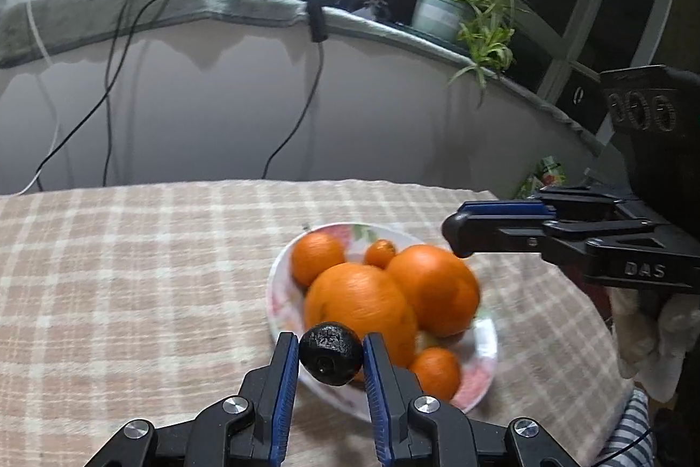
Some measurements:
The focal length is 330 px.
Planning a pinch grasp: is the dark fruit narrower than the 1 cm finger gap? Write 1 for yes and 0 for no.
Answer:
0
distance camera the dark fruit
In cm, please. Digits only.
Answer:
12.0
